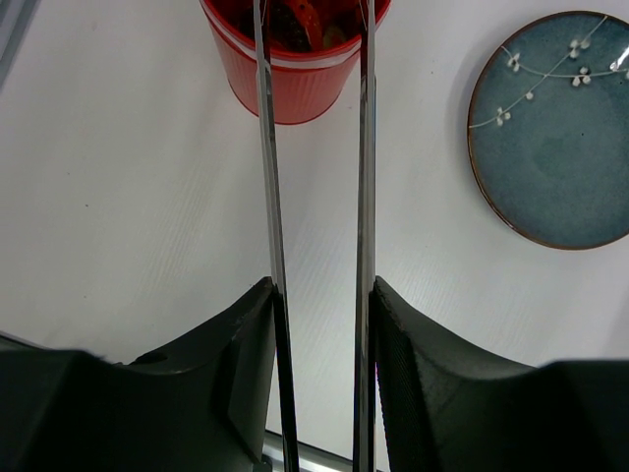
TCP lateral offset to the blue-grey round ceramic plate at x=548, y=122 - 0.211 metres to the right
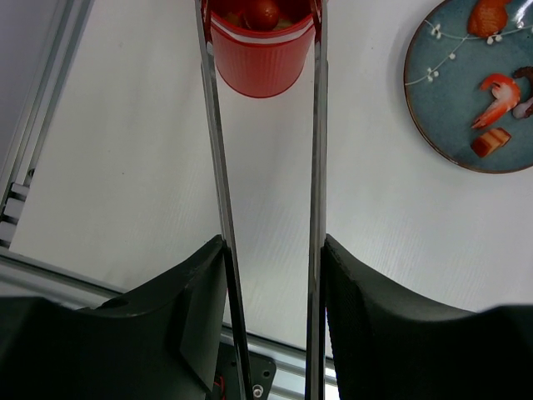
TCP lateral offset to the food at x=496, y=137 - 0.249 metres to the right
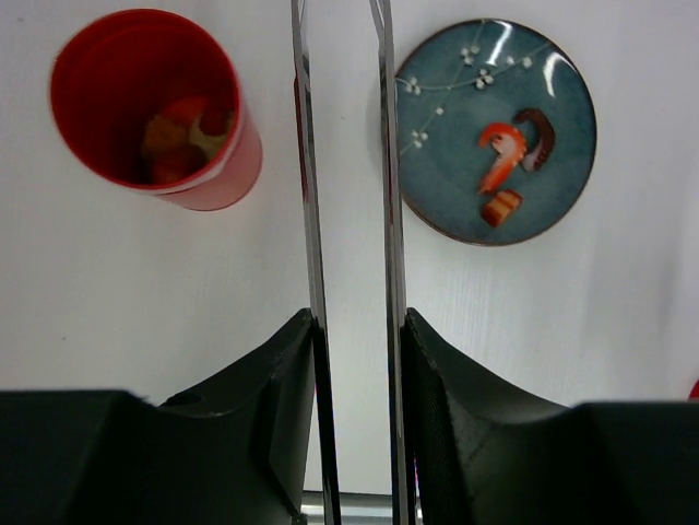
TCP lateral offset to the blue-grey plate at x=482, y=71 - 0.119 metres to the right
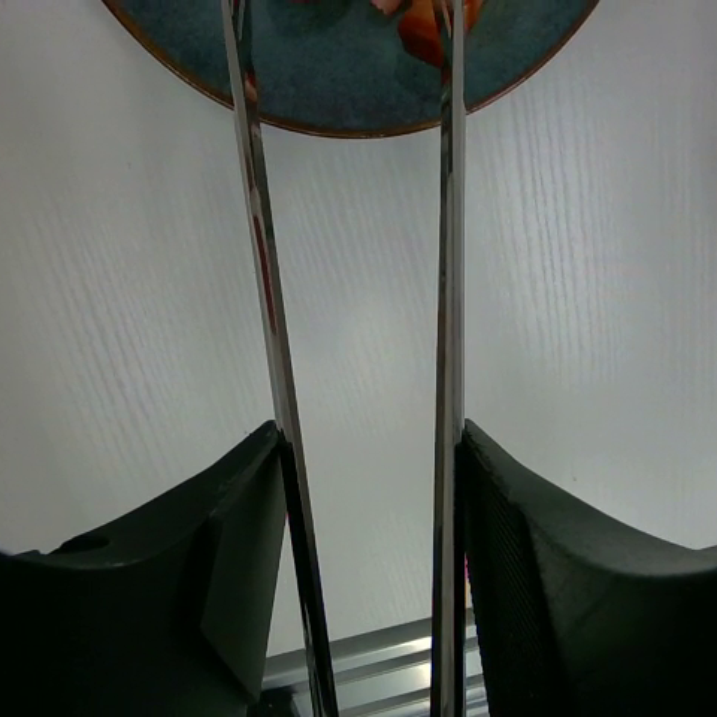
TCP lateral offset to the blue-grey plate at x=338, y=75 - 0.012 metres to the left
